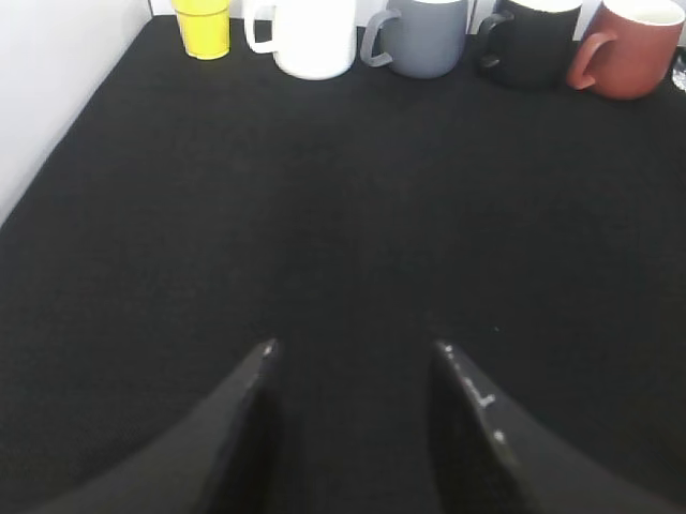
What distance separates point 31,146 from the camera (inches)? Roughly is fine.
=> 18 inches
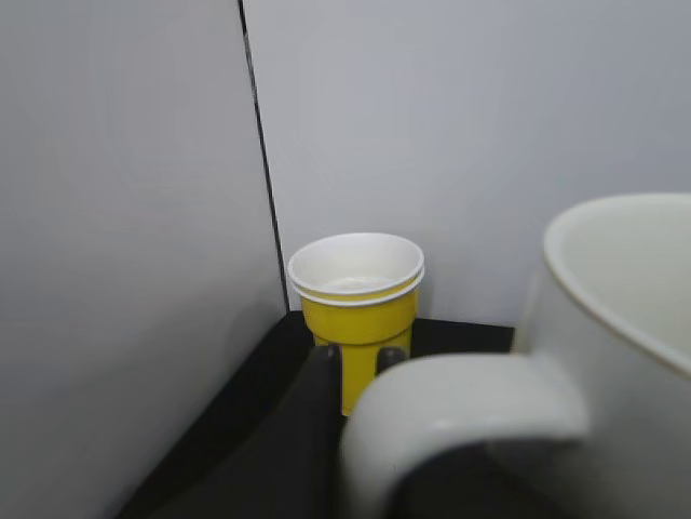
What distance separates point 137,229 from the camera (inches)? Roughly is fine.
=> 11 inches
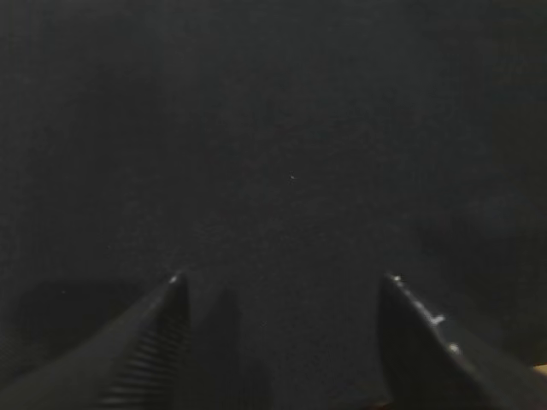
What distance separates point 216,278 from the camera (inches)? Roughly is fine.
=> 11 inches
